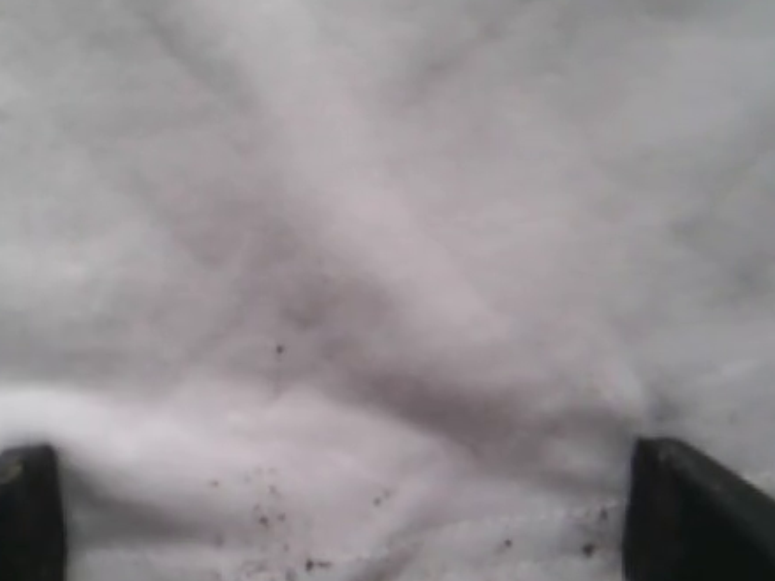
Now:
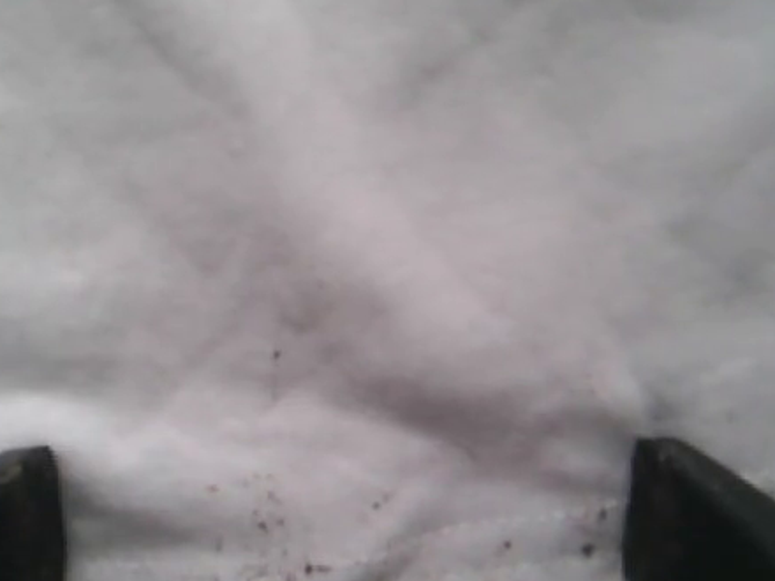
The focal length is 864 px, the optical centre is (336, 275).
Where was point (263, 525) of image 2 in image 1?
[264, 520]
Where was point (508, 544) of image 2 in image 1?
[509, 543]
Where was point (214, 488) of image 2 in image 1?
[215, 483]
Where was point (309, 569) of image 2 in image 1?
[309, 565]
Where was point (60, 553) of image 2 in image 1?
on the gripper
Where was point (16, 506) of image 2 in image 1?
on the gripper
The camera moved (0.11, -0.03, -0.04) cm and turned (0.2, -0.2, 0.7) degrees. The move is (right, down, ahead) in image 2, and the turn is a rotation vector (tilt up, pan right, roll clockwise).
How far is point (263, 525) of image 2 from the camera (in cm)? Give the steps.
Same point in image 1: (264, 520)
Lens distortion: small
Without the rotation = (264, 520) rotated by (-0.2, 0.2, -0.7) degrees = (270, 524)
Shift in x = 270 - 263 = 7 px, too small to triangulate
Depth by eye ≈ 11.9 cm
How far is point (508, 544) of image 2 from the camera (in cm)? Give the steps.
Same point in image 1: (509, 543)
Lens distortion: small
Without the rotation = (509, 543) rotated by (-0.2, 0.2, -0.7) degrees = (516, 544)
Shift in x = 516 - 508 = 8 px, too small to triangulate
Depth by eye ≈ 12.4 cm
